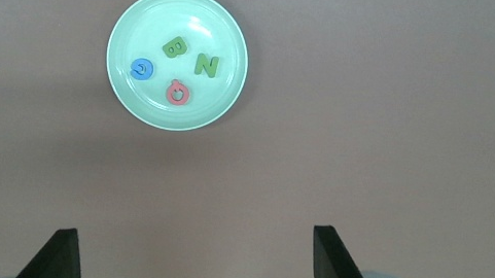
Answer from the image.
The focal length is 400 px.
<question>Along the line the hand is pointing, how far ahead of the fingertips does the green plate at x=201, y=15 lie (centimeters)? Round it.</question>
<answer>About 42 cm</answer>
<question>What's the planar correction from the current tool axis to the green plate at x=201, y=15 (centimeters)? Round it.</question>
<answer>2 cm left; 12 cm up</answer>
